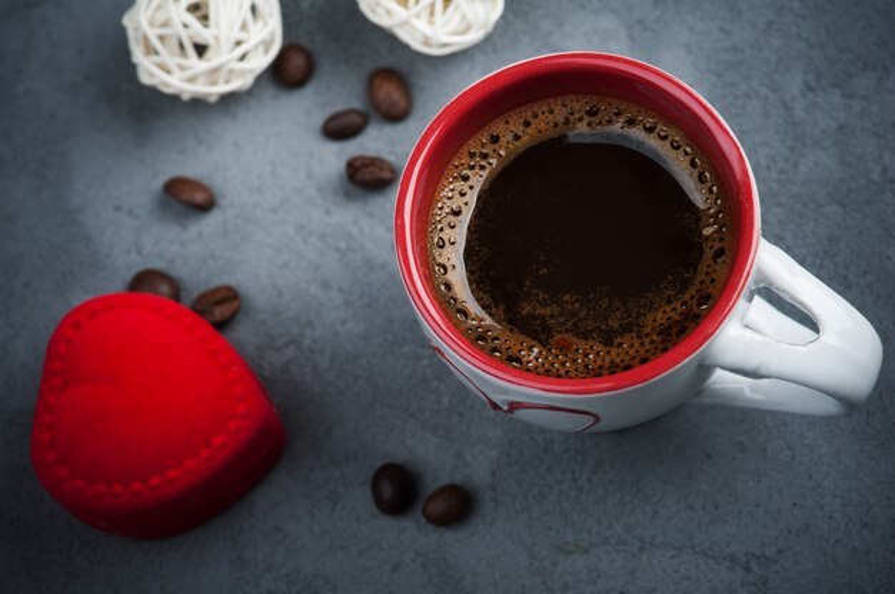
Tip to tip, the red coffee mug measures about 8.5 centimetres.
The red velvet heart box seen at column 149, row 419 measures 4.8 centimetres across.
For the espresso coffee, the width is 5.5 centimetres.
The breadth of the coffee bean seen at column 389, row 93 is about 0.9 centimetres.
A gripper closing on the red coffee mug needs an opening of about 5.8 centimetres.
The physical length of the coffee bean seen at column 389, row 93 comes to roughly 1.2 centimetres.
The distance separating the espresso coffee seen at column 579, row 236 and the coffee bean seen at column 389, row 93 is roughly 7.2 centimetres.
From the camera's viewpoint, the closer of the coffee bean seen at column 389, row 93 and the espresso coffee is the espresso coffee.
